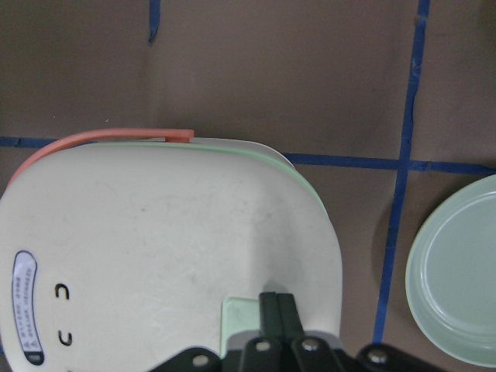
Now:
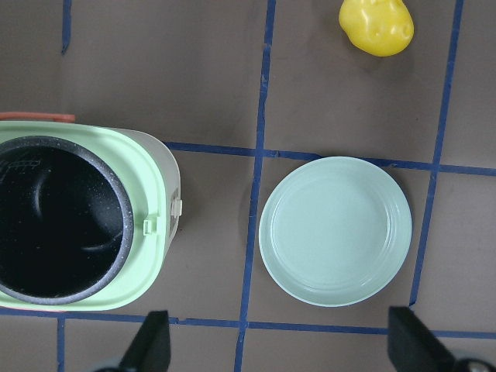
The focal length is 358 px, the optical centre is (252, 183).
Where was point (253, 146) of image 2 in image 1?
[396, 157]
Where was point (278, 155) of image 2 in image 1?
[431, 167]
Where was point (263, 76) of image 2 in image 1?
[414, 60]
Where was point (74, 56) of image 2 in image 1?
[164, 45]
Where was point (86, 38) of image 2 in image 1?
[180, 20]
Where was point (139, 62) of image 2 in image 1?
[248, 49]
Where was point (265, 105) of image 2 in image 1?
[415, 100]
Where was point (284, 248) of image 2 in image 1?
[434, 290]
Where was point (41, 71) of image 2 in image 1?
[124, 67]
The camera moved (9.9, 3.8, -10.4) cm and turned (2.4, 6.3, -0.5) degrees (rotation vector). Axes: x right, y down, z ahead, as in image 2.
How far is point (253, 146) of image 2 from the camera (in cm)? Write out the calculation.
Same point in image 1: (396, 157)
Lens distortion: small
With the camera's turn undone = (396, 157) rotated by (-2.4, -6.3, 0.5) degrees = (352, 174)
Disparity in x = 352 - 253 = 99 px
Pixels from centre = 352 - 252 = 100 px
Depth = (focal length * move right - pixels from centre * move ahead) / disparity = (358 * 9.9 - 100 * (-10.4)) / 99 = (3544.2 - (-1040)) / 99 = 4584.2 / 99 = 46.3 cm
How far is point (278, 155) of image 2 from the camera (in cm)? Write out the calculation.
Same point in image 1: (431, 167)
Lens distortion: small
With the camera's turn undone = (431, 167) rotated by (-2.4, -6.3, 0.5) degrees = (384, 184)
Disparity in x = 384 - 278 = 106 px
Pixels from centre = 384 - 252 = 132 px
Depth = (focal length * move right - pixels from centre * move ahead) / disparity = (358 * 9.9 - 132 * (-10.4)) / 106 = (3544.2 - (-1372.8)) / 106 = 4917 / 106 = 46.4 cm
